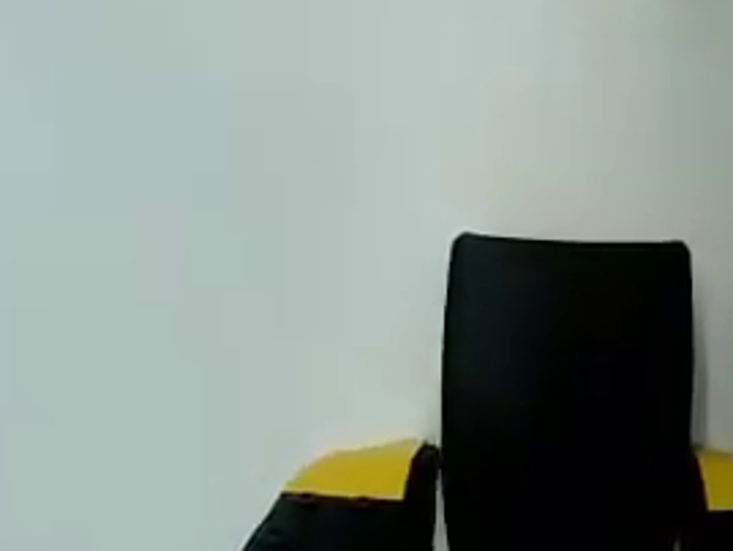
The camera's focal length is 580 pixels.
Q: What is the distance between the surface at (x=677, y=151) and the surface at (x=442, y=252), measured point to point?
[A] 0.068 m
[B] 0.597 m
[C] 0.140 m
[D] 0.289 m
A: A
Q: Tell me how far it is between the surface at (x=227, y=380) and the surface at (x=715, y=462).
[A] 0.220 m
[B] 0.036 m
[C] 0.121 m
[D] 0.066 m
A: C
Q: Distance of the surface at (x=227, y=380) from the lens?
[A] 0.262 m
[B] 0.093 m
[C] 0.156 m
A: C
Q: Can you tell me whether the surface at (x=500, y=421) or the surface at (x=371, y=96) is closer to the camera?
[A] the surface at (x=500, y=421)
[B] the surface at (x=371, y=96)
A: A
Q: am i right that the surface at (x=715, y=462) is further from camera than the surface at (x=252, y=396)
[A] No
[B] Yes
A: A
